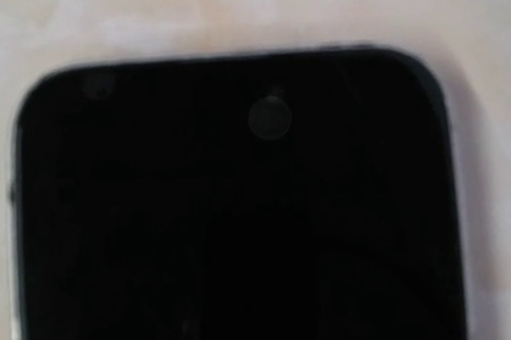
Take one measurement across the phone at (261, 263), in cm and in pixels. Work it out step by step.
Real size ≈ 7.0 cm
Edges: (17, 274), (459, 255)
Size in the image = sqrt((459 - 17)^2 + (274 - 255)^2) = 442 px
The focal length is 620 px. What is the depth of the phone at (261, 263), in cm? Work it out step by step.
Distance from the camera = focal length * real size / size in the image = 620 * 7.0 / 442 = 9.8 cm
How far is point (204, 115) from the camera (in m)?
0.096
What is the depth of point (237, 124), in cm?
9.6
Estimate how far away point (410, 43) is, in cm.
10.8
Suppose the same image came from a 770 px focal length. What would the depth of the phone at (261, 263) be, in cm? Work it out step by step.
Distance from the camera = focal length * real size / size in the image = 770 * 7.0 / 442 = 12.2 cm
